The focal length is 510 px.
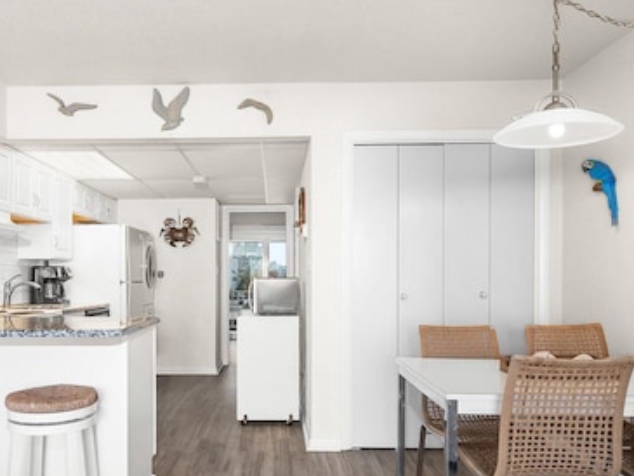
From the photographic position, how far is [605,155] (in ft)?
10.4

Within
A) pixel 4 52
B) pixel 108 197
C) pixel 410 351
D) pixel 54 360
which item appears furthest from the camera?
pixel 108 197

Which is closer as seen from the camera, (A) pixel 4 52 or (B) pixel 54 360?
(B) pixel 54 360

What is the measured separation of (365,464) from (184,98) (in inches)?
106

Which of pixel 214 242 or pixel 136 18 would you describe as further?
pixel 214 242

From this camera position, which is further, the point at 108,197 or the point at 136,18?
the point at 108,197

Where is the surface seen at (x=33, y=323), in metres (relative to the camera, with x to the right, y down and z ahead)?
(-1.44, 0.44, 2.43)

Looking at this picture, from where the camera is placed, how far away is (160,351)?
6.24 meters

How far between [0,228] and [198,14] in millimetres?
2397

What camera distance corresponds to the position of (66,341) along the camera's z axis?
2327 millimetres

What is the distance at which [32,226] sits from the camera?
443 centimetres

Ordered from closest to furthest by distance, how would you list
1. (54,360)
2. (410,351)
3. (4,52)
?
1. (54,360)
2. (4,52)
3. (410,351)

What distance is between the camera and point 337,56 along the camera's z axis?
10.4 ft

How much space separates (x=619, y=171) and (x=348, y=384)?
2.05 m

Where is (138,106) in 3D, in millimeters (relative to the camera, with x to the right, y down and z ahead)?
(-1237, -887, 3483)

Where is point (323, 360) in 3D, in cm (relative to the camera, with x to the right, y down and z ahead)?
(4, 85, 345)

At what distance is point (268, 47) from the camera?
3009 mm

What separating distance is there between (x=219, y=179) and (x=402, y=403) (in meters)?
3.50

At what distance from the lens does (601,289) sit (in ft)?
10.3

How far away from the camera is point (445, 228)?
3574 mm

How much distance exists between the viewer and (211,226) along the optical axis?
21.2ft

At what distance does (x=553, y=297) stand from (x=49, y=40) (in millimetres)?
3505

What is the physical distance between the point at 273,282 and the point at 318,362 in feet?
3.35
